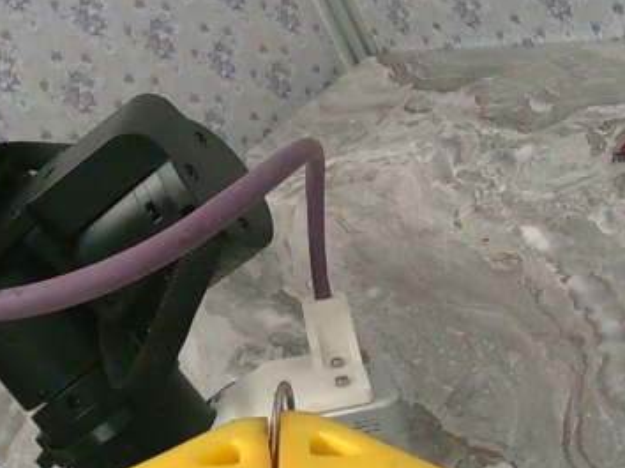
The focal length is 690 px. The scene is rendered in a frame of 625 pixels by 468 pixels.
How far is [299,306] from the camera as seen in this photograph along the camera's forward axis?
0.518 m

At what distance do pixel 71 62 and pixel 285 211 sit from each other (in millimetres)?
307

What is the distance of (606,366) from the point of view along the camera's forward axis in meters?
0.358

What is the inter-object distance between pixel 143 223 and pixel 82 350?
5.9 cm

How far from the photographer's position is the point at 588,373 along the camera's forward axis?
360 millimetres

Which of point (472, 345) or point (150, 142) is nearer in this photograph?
point (150, 142)

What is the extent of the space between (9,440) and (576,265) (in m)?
0.446

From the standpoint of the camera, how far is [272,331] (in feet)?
1.668

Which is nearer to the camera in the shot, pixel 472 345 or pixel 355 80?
pixel 472 345

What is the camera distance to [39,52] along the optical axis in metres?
0.719

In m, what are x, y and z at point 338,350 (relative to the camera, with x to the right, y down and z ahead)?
(0.010, 0.047, 0.286)

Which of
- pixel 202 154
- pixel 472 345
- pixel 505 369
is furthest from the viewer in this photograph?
pixel 472 345

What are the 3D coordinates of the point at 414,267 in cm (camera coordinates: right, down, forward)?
(7.1, 2.3, 49.4)

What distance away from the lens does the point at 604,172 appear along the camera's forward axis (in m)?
0.484

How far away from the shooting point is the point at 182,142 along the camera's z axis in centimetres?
24.0

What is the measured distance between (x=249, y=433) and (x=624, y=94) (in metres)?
0.544

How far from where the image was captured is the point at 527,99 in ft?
2.020

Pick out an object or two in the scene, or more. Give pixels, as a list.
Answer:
- keyring [281, 400]
